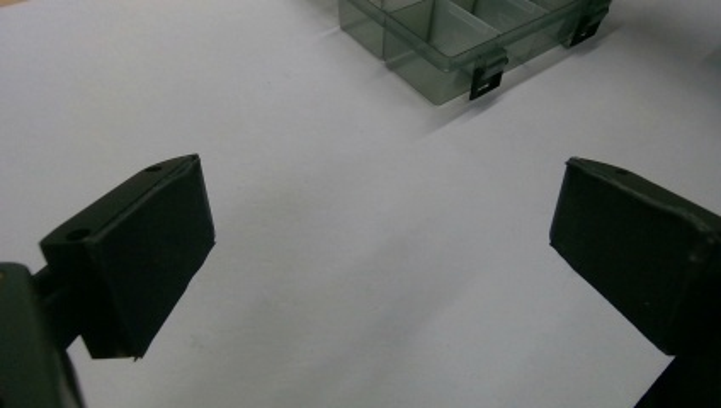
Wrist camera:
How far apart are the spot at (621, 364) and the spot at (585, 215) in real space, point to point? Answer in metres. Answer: 0.131
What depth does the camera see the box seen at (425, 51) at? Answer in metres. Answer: 0.236
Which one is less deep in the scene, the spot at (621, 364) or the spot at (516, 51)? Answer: spot at (621, 364)
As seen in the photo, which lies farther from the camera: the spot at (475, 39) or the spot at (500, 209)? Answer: spot at (475, 39)
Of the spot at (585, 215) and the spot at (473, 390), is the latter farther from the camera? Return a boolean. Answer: True
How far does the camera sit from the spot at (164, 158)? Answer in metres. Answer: 0.231
